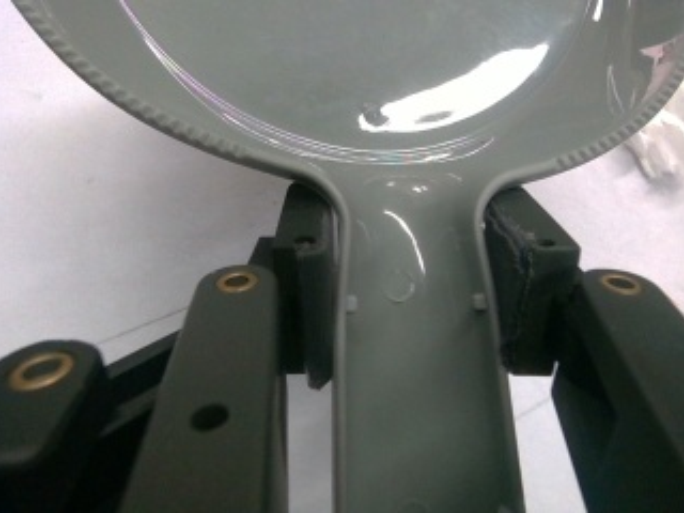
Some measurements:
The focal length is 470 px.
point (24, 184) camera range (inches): 7.7
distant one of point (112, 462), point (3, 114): point (3, 114)
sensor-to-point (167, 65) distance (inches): 4.9
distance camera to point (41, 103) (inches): 8.3
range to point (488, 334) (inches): 3.5
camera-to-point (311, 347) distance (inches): 3.4
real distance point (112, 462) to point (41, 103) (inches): 8.0
